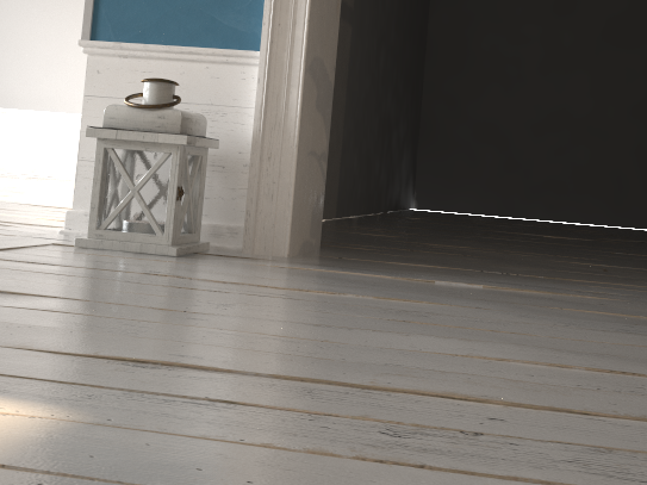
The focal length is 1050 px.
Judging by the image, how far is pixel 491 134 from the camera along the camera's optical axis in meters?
8.90

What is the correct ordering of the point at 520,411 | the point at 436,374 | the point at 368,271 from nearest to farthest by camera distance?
1. the point at 520,411
2. the point at 436,374
3. the point at 368,271

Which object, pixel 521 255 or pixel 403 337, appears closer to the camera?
pixel 403 337

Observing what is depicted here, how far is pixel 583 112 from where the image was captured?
28.6 ft

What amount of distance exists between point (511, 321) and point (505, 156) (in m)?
6.98

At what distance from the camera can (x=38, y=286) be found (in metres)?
2.02

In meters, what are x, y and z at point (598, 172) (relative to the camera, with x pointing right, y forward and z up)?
(2.31, 8.72, 0.58)

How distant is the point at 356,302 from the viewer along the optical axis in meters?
2.17

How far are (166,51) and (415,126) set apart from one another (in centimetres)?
573

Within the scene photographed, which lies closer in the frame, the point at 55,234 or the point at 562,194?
the point at 55,234

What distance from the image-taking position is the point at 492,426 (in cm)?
116

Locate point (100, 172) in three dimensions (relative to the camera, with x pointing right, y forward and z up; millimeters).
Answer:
(-601, 2885, 192)

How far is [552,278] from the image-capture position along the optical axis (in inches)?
122

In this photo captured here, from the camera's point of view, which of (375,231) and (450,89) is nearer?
(375,231)

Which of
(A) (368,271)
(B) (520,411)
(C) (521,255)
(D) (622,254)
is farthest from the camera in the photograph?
(D) (622,254)

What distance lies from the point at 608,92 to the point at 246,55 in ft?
20.3

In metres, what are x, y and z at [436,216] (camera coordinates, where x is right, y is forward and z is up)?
(0.83, 7.69, 0.19)

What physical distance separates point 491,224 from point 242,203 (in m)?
4.02

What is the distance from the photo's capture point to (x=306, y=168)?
3.21m

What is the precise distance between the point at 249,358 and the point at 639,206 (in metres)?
7.74

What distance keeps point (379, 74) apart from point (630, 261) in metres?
3.01

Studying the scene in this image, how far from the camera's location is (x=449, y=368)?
1.48 m

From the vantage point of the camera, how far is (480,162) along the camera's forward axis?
8.93 meters
